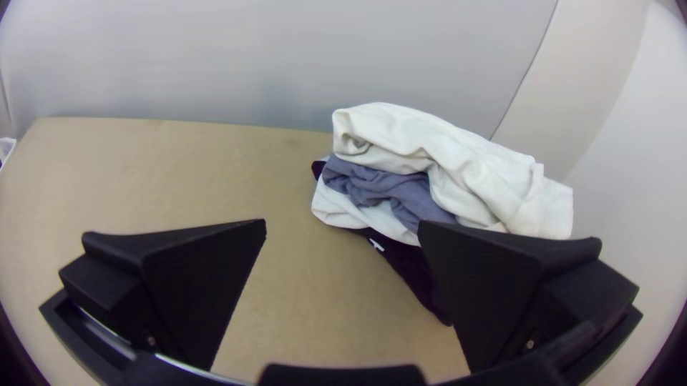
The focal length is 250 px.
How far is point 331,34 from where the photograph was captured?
0.411 metres

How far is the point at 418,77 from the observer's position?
1.651 feet

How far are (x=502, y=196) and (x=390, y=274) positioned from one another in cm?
18.9

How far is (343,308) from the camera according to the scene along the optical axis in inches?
10.09

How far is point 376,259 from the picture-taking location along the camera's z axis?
31.7cm

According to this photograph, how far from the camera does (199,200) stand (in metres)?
0.311

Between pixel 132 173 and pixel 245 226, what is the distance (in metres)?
0.385

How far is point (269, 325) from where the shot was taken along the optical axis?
22.0cm

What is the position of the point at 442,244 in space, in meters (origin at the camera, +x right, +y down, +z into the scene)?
(0.038, 0.031, 0.085)

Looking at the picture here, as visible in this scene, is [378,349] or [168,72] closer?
[378,349]

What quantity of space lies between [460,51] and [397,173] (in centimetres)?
39.6

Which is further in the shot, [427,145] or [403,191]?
[403,191]

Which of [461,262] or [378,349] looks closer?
[461,262]

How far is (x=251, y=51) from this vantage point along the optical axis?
1.320 ft

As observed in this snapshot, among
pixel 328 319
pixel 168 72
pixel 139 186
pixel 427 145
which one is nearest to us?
pixel 427 145

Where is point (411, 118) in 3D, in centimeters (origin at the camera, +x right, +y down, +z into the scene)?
(7.9, -5.4, 27.8)

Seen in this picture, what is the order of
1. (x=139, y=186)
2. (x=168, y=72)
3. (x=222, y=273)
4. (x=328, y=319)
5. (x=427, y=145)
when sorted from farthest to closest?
(x=168, y=72) > (x=139, y=186) > (x=328, y=319) > (x=427, y=145) > (x=222, y=273)

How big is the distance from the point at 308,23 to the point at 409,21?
0.639 ft

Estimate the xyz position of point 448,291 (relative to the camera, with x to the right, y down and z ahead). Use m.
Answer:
(0.039, 0.048, 0.077)

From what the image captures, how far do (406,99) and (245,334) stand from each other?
21.05 inches

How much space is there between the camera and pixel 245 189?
34.8 centimetres

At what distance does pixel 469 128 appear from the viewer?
2.096ft

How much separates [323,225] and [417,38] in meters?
0.398
